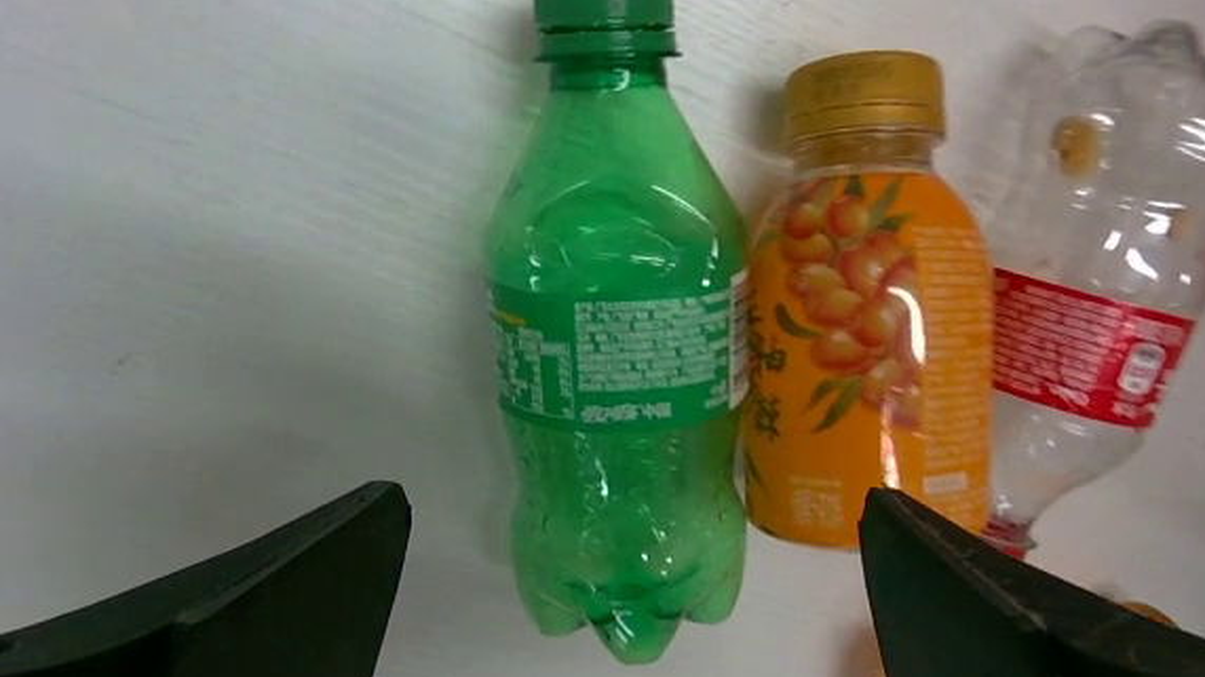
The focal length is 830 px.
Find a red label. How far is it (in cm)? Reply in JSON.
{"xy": [1077, 351], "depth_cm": 20.8}
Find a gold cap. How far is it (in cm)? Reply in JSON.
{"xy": [866, 87], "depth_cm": 18.7}
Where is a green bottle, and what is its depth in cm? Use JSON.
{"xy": [617, 235], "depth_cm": 16.9}
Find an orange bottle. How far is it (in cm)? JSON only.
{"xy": [870, 260], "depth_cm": 18.2}
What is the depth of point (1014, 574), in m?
0.10
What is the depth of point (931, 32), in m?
0.23
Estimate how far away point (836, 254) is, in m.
0.18
